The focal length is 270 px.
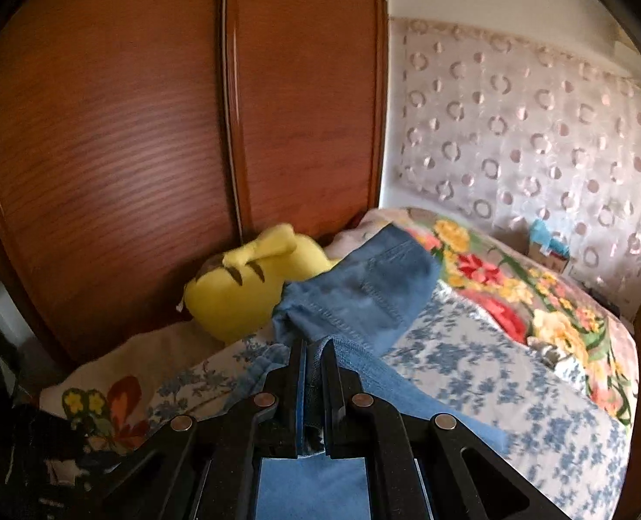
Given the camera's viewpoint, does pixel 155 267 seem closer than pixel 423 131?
Yes

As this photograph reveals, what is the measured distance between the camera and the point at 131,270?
565 mm

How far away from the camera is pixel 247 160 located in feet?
2.235

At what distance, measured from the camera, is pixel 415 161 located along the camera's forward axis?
1.992 meters

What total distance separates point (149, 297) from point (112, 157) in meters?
0.386

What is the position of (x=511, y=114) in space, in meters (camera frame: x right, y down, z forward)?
(1.274, -1.012, 1.307)

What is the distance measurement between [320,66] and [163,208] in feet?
2.058

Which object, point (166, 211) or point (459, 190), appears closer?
point (166, 211)

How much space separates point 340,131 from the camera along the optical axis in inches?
35.16

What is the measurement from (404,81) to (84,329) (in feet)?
7.776

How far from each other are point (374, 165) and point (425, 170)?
107.8 cm

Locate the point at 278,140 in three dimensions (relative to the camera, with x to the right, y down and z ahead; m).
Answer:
(-0.115, -0.345, 0.724)

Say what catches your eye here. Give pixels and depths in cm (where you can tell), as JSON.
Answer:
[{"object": "bright floral blanket", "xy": [510, 284], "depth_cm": 97.7}, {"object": "wooden wardrobe doors", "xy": [141, 138], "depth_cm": 47.3}, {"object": "blue-flowered sheet", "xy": [510, 388]}]

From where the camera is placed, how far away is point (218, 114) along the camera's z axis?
591 millimetres

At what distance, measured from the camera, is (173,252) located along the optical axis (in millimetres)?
649

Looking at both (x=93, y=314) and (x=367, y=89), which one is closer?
(x=93, y=314)

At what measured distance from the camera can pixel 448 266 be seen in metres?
1.046

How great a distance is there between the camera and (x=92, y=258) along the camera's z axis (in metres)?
0.470
